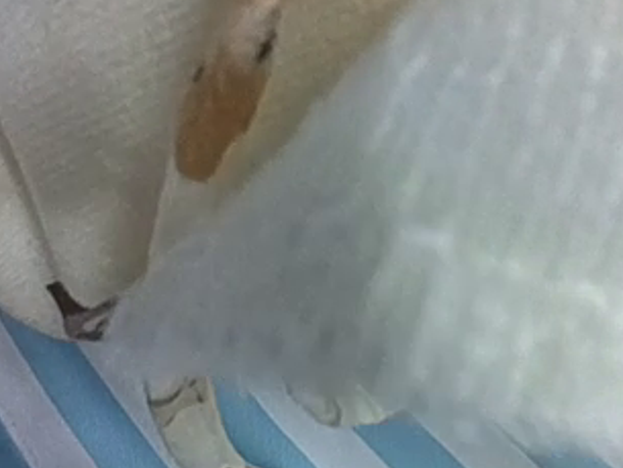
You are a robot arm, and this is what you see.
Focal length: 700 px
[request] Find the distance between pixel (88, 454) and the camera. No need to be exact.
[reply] ~23 centimeters
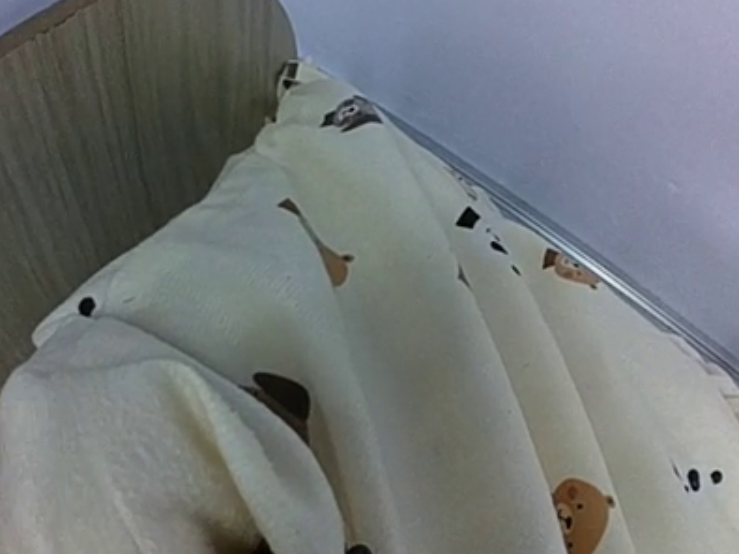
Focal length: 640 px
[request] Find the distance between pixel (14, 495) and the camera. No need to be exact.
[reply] ~8 centimeters
